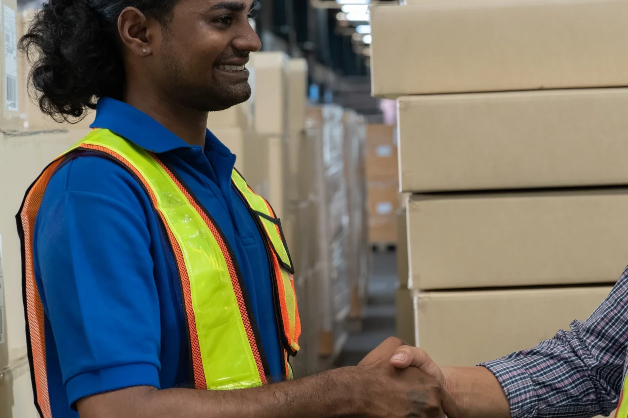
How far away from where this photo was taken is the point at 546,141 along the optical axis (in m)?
2.61

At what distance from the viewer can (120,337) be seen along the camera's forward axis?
1408 mm

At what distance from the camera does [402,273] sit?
4.41m

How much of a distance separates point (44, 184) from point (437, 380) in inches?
29.7

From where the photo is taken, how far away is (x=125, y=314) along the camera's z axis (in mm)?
1418

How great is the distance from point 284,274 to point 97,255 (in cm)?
42

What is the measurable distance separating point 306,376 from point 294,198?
5.42 m

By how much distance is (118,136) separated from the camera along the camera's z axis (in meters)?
1.65

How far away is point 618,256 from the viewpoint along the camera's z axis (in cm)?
261

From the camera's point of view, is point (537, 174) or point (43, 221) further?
point (537, 174)

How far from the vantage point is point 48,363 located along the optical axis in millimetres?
1566

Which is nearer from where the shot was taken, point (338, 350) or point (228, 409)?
point (228, 409)

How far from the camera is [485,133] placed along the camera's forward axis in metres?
2.62

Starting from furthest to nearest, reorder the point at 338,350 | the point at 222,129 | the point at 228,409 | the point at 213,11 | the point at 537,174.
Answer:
the point at 338,350, the point at 222,129, the point at 537,174, the point at 213,11, the point at 228,409

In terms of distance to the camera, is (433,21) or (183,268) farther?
(433,21)

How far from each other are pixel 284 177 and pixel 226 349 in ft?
15.8

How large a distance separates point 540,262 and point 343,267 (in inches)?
303

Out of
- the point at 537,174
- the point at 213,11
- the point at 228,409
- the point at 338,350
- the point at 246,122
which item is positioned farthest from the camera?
the point at 338,350

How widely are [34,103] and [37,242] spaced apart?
189 cm

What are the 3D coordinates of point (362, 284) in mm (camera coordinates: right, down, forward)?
(577, 891, 12878)

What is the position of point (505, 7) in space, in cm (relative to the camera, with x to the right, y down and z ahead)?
(47, -49, 266)

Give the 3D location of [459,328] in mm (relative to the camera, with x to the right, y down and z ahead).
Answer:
(354, 292, 2639)

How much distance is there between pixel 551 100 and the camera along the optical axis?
2.60 metres
